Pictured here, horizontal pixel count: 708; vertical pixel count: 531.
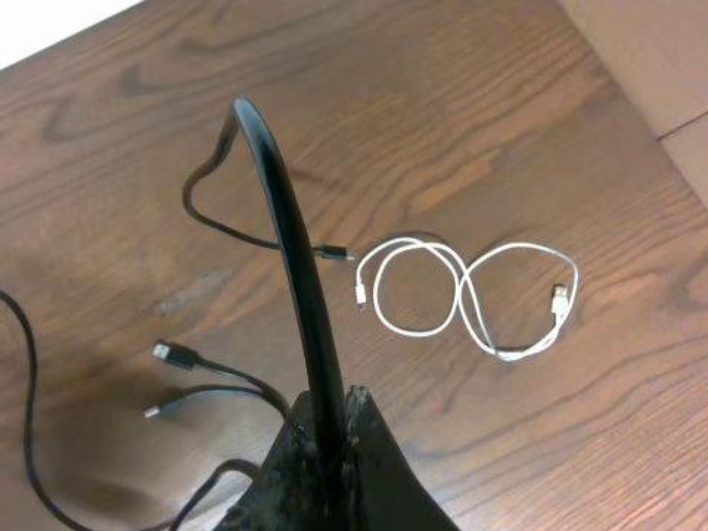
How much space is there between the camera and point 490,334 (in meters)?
0.481

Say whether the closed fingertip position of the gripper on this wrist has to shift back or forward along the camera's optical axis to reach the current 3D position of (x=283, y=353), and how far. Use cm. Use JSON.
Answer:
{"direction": "forward", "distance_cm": 36.3}

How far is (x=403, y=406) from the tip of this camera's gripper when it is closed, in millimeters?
384

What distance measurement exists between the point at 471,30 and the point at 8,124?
50.4 cm

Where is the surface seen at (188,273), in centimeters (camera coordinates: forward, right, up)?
(46.1, -16.3, -0.8)

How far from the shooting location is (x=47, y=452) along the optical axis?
16.57 inches

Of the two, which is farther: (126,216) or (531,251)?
(531,251)

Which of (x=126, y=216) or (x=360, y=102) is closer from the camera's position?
(x=126, y=216)

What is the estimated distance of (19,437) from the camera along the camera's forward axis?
42.0 cm

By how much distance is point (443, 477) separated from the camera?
45.4 centimetres

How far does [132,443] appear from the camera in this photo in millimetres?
430

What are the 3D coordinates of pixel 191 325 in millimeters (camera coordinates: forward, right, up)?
(453, -158, -58)

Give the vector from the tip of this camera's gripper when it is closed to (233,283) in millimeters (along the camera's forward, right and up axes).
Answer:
(369, -112, 16)

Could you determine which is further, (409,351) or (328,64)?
(328,64)

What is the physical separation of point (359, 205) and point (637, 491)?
0.382 m

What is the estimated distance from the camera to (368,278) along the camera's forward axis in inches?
18.81

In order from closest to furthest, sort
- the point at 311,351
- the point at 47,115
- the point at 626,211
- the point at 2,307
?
the point at 311,351
the point at 2,307
the point at 47,115
the point at 626,211

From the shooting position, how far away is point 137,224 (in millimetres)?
464

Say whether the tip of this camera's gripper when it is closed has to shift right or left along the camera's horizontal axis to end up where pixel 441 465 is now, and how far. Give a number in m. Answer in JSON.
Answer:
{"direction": "right", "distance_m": 0.089}

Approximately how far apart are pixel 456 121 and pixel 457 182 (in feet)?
0.221

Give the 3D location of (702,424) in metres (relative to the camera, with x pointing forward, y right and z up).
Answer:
(0.488, 0.339, -0.155)

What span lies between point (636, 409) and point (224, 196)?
0.457m

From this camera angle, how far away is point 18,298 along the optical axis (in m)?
0.440

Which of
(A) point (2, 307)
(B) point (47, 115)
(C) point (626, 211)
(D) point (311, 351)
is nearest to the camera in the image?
(D) point (311, 351)

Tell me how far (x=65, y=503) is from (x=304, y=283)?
1.535ft

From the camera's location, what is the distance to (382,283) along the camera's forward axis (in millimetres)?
478

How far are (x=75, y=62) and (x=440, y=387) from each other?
0.504m
